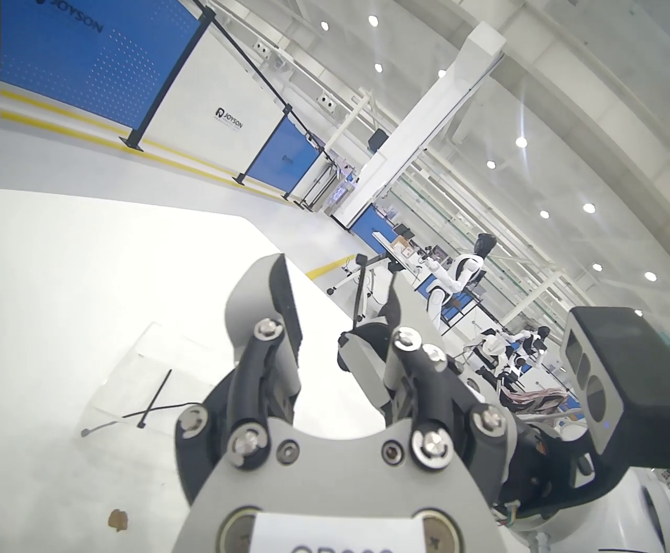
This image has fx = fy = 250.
1. Does pixel x=373, y=13 fall at a range of less than 610cm from the camera?
Yep
2. I'm wondering how far pixel x=466, y=85 is from pixel x=244, y=79. Measure in centimetres. Number only.
320
3. Has pixel x=246, y=214 got more than 500cm of space between it and the camera?
Nope
4. Less than 410cm between the lens and pixel x=244, y=79?
Yep
5. distance camera pixel x=235, y=262
Measure in centimetres. Number only.
49
6. Compare the depth of pixel x=517, y=211 and pixel x=466, y=85. Which is farther?
pixel x=517, y=211
